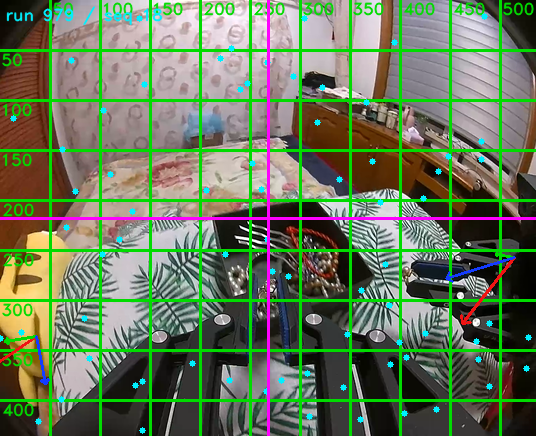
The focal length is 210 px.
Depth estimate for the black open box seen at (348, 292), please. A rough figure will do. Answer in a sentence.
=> In this image, the depth of the black open box seen at (348, 292) is roughly 6 inches.
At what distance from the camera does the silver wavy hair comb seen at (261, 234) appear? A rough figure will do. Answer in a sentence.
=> From where the picture was taken, the silver wavy hair comb seen at (261, 234) is about 9 inches away.
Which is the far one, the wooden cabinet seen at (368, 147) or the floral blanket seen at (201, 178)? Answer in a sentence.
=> As for the wooden cabinet seen at (368, 147) and the floral blanket seen at (201, 178), the farther away is the wooden cabinet.
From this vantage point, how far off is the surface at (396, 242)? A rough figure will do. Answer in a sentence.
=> The surface at (396, 242) is at a depth of 11 inches.
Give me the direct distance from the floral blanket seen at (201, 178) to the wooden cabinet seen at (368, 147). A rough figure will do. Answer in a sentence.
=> The Euclidean distance from the floral blanket seen at (201, 178) to the wooden cabinet seen at (368, 147) measures 47 inches.
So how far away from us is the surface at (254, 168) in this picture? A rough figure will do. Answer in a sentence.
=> Along the camera's viewing axis, the surface at (254, 168) is 41 inches out.
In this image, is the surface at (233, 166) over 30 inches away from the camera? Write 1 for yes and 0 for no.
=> 1
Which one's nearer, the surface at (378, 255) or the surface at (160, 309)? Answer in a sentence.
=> Of the surface at (378, 255) and the surface at (160, 309), the one in front from the camera's view is the surface at (160, 309).
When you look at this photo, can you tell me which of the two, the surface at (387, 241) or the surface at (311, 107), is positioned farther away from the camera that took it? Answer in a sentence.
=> Of the surface at (387, 241) and the surface at (311, 107), the one sitting further away is the surface at (311, 107).
